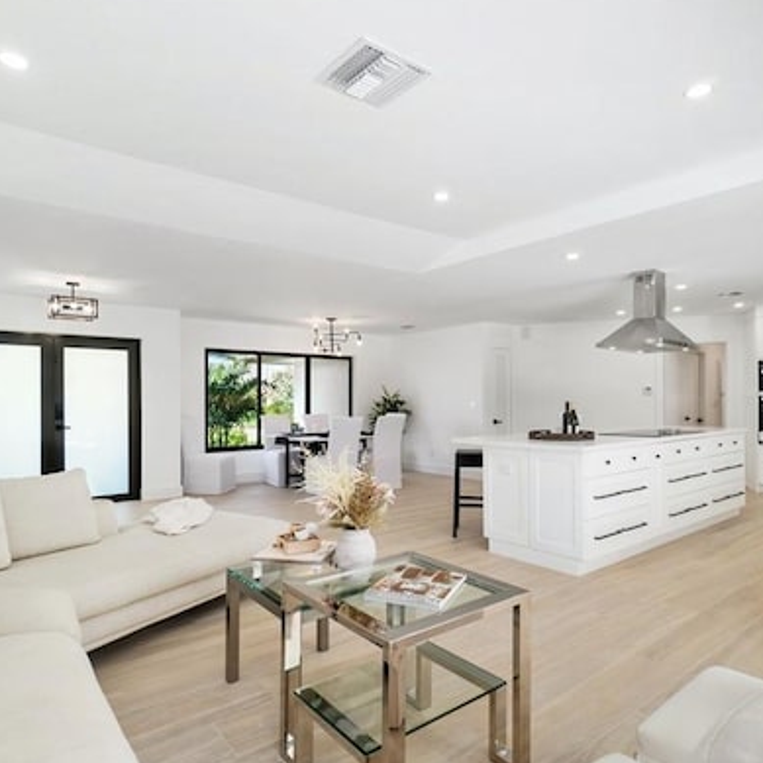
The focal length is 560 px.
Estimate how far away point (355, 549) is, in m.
2.242
